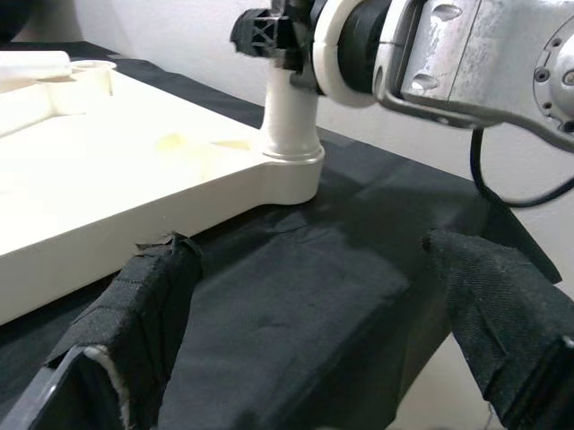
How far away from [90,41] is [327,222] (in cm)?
84.8

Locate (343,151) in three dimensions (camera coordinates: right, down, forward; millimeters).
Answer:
(63, -73, 410)

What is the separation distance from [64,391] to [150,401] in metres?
0.02

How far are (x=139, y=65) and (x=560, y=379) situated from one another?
80.6 cm

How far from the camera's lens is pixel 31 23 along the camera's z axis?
865 millimetres

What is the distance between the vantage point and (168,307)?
7.9 centimetres

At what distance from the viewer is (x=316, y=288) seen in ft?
0.71

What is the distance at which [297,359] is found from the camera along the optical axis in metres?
0.18

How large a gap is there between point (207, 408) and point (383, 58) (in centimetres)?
17.3

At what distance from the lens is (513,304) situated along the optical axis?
7.0 centimetres

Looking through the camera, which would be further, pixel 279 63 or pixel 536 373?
pixel 279 63

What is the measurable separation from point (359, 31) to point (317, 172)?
0.13 m

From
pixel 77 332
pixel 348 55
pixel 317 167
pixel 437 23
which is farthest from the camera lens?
pixel 317 167

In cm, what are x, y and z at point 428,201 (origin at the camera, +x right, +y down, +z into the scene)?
(12.4, -1.4, 32.1)

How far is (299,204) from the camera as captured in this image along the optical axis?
30.0 cm

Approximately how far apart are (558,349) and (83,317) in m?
0.08

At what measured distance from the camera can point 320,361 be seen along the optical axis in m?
0.18

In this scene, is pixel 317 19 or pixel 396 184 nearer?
pixel 317 19

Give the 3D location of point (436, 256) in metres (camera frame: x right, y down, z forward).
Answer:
(0.038, 0.010, 0.093)

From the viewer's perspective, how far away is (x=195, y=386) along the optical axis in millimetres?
160

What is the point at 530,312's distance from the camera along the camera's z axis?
6.6 cm

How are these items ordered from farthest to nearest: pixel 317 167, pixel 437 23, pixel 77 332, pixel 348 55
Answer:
pixel 317 167, pixel 348 55, pixel 437 23, pixel 77 332

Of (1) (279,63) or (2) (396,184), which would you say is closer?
(1) (279,63)
